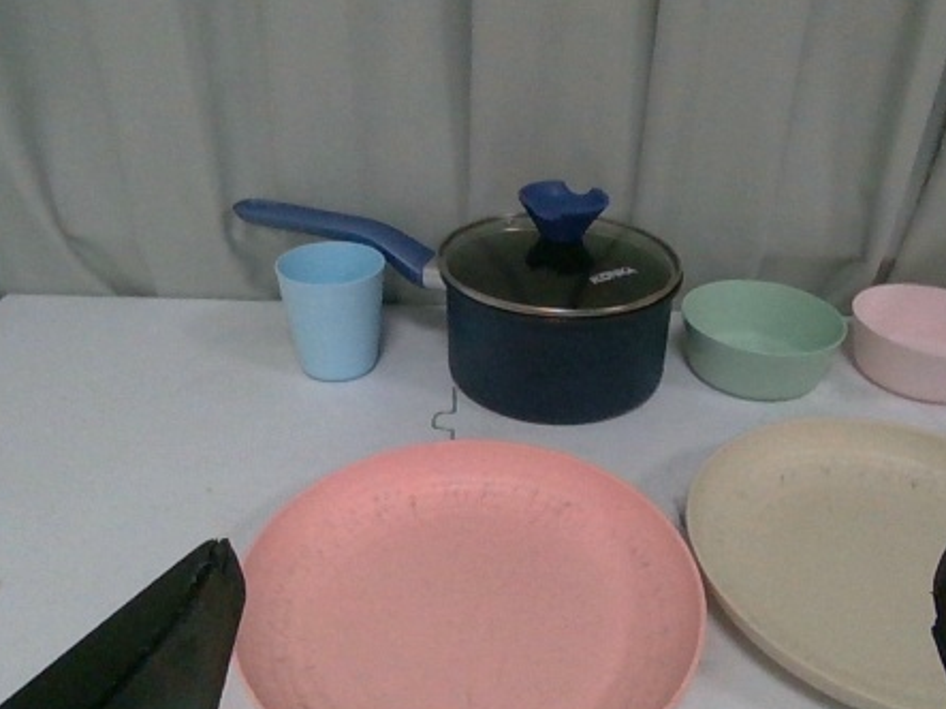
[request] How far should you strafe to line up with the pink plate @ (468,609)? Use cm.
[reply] left 2.1 centimetres
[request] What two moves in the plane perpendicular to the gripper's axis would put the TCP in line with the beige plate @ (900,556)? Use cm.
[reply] right 21.3 centimetres, down 25.0 centimetres
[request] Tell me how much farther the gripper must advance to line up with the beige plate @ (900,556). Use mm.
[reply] 271 millimetres
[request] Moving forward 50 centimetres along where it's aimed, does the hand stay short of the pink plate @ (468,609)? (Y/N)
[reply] N
